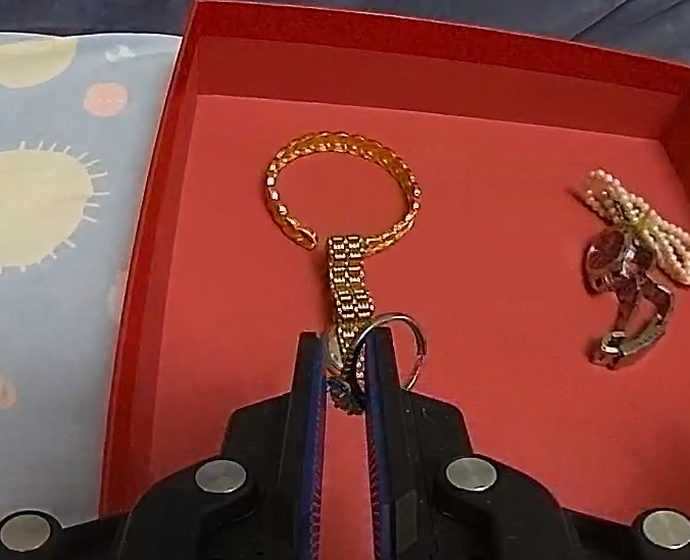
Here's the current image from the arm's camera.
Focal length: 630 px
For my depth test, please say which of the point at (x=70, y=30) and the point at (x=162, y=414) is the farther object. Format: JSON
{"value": "point at (x=70, y=30)"}

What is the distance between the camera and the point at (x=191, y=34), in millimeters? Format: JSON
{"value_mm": 218}

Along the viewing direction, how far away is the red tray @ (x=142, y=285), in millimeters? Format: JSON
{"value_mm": 166}

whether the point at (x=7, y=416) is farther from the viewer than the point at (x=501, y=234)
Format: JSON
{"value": false}

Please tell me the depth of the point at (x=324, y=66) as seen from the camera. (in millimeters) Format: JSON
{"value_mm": 251}

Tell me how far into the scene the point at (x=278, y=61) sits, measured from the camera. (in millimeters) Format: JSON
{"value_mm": 248}

